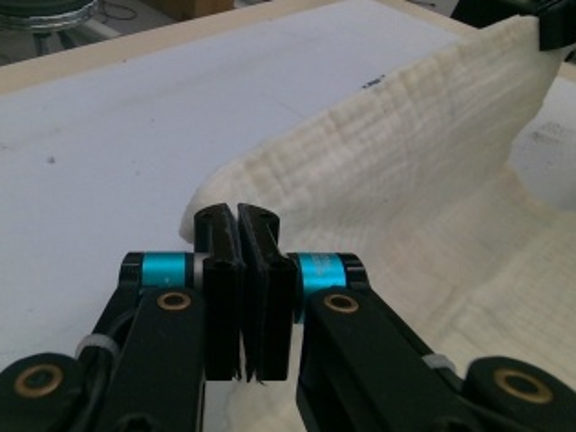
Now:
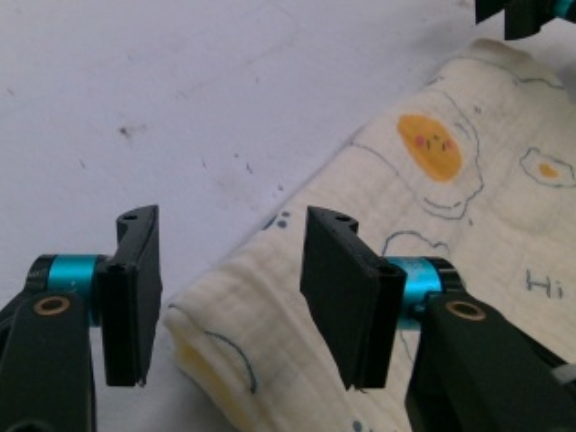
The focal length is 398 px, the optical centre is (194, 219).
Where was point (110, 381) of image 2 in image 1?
on the gripper
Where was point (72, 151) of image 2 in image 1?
hidden
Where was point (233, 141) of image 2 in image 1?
hidden
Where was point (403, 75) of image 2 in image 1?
[483, 227]
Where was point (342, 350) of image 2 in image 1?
on the gripper
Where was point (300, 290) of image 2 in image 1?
out of view
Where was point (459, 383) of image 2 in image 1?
on the gripper
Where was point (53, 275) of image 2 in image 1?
on the gripper
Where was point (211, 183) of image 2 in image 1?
hidden
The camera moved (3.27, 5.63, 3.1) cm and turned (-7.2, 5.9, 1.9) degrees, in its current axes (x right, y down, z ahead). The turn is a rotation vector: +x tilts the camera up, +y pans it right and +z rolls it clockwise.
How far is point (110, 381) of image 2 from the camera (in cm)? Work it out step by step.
In image 1: it moves with the camera, so can't triangulate
Depth by eye ≈ 7.9 cm
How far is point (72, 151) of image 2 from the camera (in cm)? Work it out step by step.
In image 1: hidden, so can't triangulate
Depth by eye ≈ 17.0 cm
